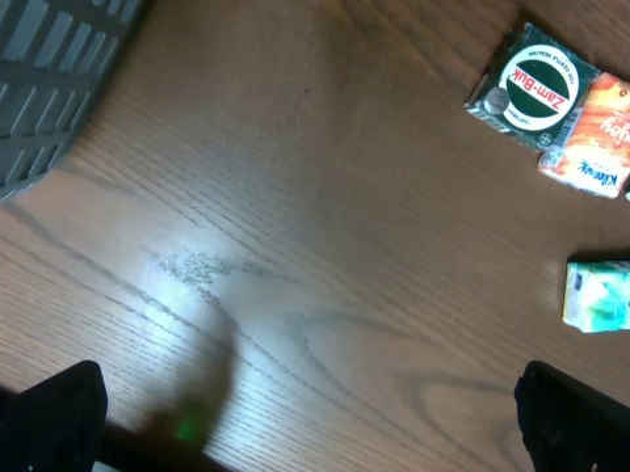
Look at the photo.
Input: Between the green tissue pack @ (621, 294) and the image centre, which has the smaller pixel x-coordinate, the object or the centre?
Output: The centre.
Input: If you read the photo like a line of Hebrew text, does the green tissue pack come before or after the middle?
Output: Before.
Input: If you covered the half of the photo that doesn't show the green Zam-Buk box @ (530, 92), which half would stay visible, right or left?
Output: Right.
